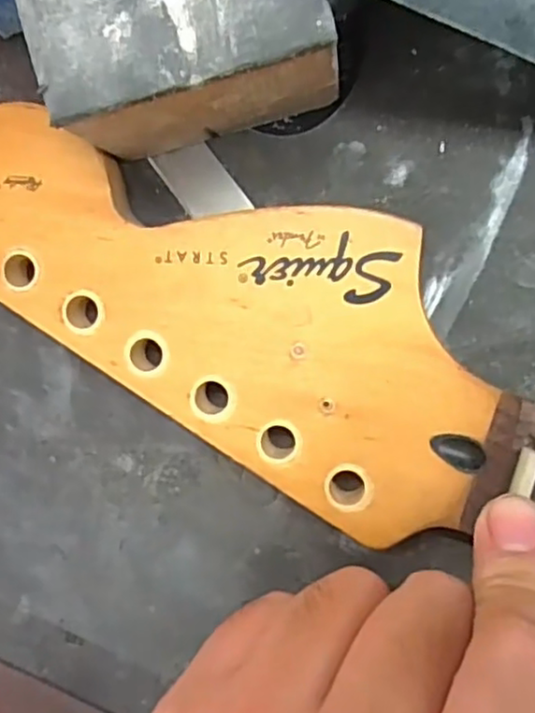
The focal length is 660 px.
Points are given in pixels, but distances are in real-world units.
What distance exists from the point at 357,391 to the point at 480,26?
0.099 meters

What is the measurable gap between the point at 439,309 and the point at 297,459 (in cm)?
6.2

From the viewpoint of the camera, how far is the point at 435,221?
0.653 feet

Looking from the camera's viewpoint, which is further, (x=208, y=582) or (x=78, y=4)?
(x=208, y=582)

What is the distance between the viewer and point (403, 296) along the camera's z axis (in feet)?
0.614

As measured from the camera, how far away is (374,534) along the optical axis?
0.193 meters

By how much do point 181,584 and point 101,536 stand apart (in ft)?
0.103

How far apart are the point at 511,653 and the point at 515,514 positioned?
43 millimetres

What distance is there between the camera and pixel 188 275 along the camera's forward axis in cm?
19.5

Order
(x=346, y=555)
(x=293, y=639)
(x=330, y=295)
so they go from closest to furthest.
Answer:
(x=293, y=639)
(x=330, y=295)
(x=346, y=555)

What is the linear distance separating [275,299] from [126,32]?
8.0 centimetres

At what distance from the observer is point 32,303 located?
20.3 centimetres

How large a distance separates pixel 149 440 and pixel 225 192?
8.5 centimetres

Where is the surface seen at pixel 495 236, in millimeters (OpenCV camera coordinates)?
(68, -36, 196)

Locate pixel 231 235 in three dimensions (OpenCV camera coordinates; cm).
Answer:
(-1.1, -3.6, 19.3)

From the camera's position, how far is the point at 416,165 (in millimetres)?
198

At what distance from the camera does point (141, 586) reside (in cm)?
22.2

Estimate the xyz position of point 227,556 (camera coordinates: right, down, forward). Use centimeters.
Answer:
(-1.3, 6.5, 21.7)

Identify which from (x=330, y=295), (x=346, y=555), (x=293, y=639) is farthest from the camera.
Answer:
(x=346, y=555)

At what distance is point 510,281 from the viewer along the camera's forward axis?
197 millimetres

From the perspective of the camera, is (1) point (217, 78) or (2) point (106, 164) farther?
(2) point (106, 164)

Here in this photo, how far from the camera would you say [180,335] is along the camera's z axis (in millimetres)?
198

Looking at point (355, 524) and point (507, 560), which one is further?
point (355, 524)
